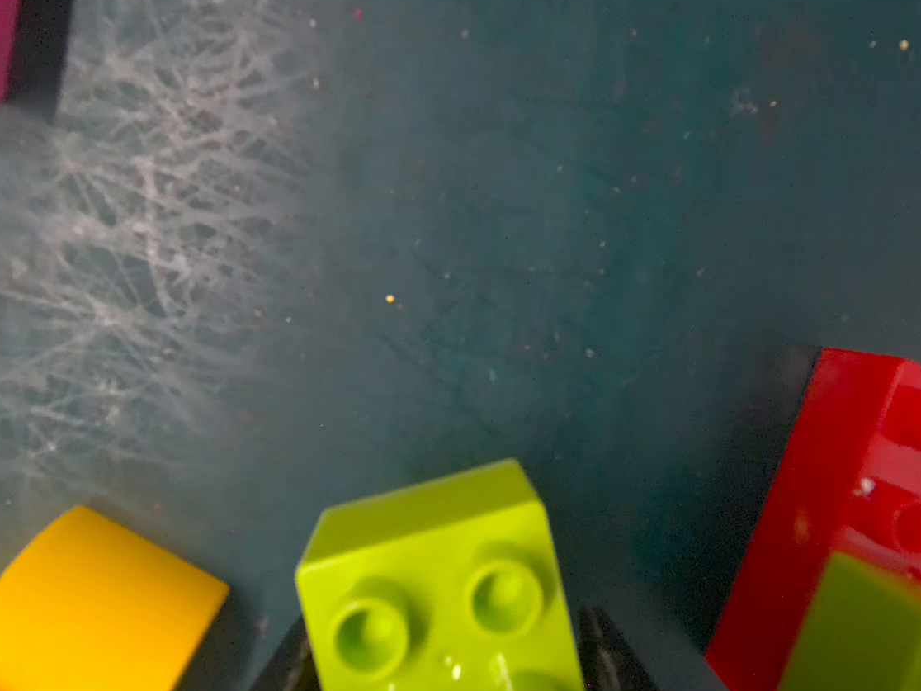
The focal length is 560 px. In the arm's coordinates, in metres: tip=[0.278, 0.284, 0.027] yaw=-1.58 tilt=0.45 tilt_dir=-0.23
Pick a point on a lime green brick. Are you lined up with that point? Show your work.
Lime green brick: at (441, 668)
Going straight down, the gripper lands at: (440, 646)
Error right in the picture ~ -0.002 m
Error up in the picture ~ 0.010 m (measured parallel to the ground, though from here the point appears below the landing spot)
Picture right, in the arm's axes = (cos(yaw), sin(yaw)) = (cos(-1.58), sin(-1.58)) = (-0.009, -1.000)
Picture up, in the arm's axes = (-sin(yaw), cos(yaw)) = (1.000, -0.009)
Move = error right * picture right + error up * picture up = -0.002 * (-0.009, -1.000) + 0.010 * (1.000, -0.009) = (0.010, 0.002) m
New position = tip + move = (0.278, 0.284) + (0.010, 0.002) = (0.288, 0.286) m
Length of the move = sqrt(0.010**2 + 0.002**2) = 0.010 m
Lined up (within 0.02 m)? 0.010 < 0.02, so yes
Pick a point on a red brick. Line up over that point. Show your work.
Red brick: at (876, 476)
Going straight down, the gripper lands at: (440, 646)
Error right in the picture ~ 0.074 m
Error up in the picture ~ 0.028 m
Picture right, in the arm's axes = (cos(yaw), sin(yaw)) = (cos(-1.58), sin(-1.58)) = (-0.009, -1.000)
Picture up, in the arm's axes = (-sin(yaw), cos(yaw)) = (1.000, -0.009)
Move = error right * picture right + error up * picture up = 0.074 * (-0.009, -1.000) + 0.028 * (1.000, -0.009) = (0.027, -0.074) m
New position = tip + move = (0.278, 0.284) + (0.027, -0.074) = (0.305, 0.210) m
Length of the move = sqrt(0.027**2 + (-0.074)**2) = 0.079 m
Lined up to begin with (within 0.02 m)? 0.079 >= 0.02, so no
